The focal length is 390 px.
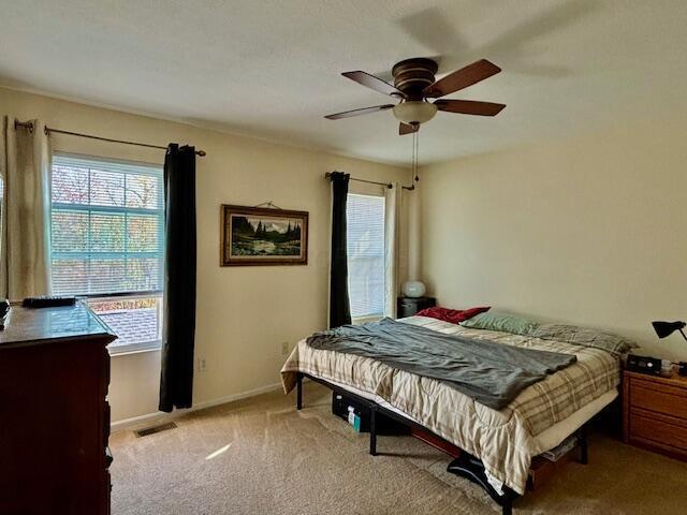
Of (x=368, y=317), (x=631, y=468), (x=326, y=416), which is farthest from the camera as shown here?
(x=368, y=317)

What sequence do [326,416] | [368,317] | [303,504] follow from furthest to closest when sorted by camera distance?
[368,317], [326,416], [303,504]

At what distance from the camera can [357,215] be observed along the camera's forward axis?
4.80 m

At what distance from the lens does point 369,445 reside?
2.85 metres

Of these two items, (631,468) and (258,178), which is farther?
(258,178)

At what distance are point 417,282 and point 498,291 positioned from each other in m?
1.02

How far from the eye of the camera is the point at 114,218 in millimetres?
3164

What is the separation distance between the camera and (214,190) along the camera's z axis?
362 cm

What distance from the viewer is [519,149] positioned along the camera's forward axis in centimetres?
420

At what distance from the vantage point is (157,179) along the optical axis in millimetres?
3355

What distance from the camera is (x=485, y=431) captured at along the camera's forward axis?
2.08 m

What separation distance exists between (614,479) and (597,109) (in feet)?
8.61

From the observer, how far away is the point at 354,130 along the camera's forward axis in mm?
3637

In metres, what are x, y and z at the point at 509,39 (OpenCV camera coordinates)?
(0.86, -1.13, 2.01)

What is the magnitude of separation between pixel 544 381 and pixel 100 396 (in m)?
2.32

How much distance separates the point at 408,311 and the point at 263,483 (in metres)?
2.97

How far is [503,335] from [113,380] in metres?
3.40

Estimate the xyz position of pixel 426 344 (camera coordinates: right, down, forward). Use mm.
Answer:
(681, 716, 3188)

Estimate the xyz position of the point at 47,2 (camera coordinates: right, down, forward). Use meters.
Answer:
(-1.33, -1.14, 1.75)

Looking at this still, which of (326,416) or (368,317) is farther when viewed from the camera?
(368,317)

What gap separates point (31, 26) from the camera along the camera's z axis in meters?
1.94

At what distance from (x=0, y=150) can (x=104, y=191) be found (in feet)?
2.16

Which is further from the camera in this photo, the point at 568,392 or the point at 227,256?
the point at 227,256
